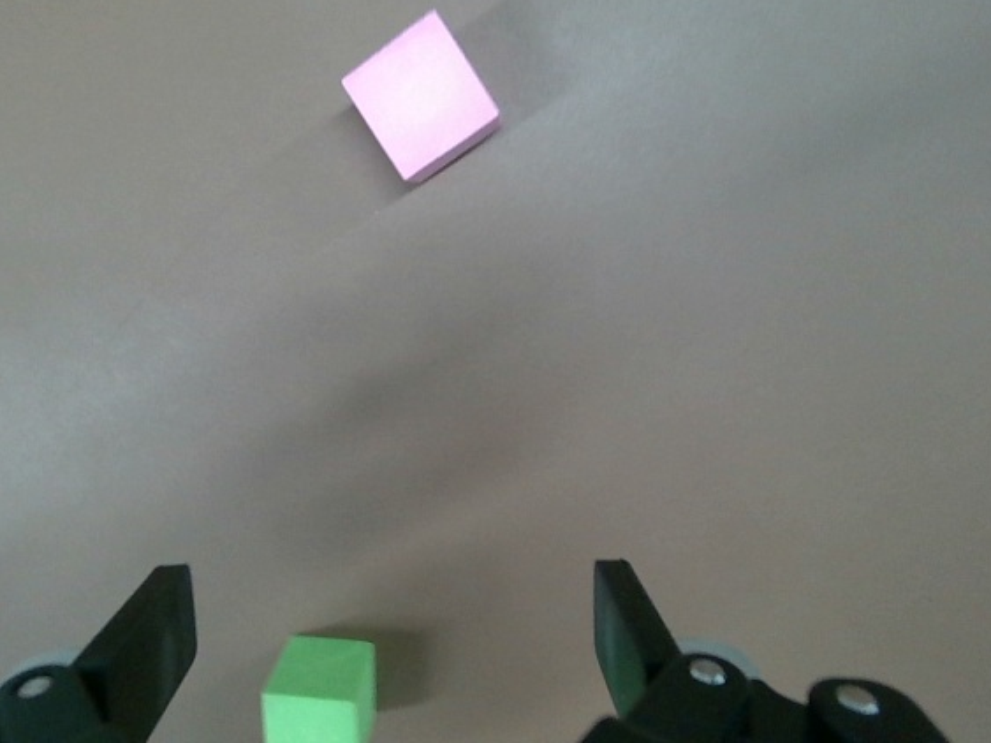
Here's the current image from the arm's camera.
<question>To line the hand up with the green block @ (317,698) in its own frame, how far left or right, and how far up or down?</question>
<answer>6.4 cm left; 20.4 cm down</answer>
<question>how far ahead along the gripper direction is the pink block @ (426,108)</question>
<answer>Roughly 19.8 cm</answer>
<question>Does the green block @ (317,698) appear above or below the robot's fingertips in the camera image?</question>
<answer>Below</answer>
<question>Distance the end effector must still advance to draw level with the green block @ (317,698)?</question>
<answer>Roughly 23.8 cm</answer>
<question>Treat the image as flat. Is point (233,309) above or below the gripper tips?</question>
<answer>Above</answer>
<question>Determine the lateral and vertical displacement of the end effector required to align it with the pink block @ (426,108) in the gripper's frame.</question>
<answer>0.6 cm right; 14.6 cm up</answer>
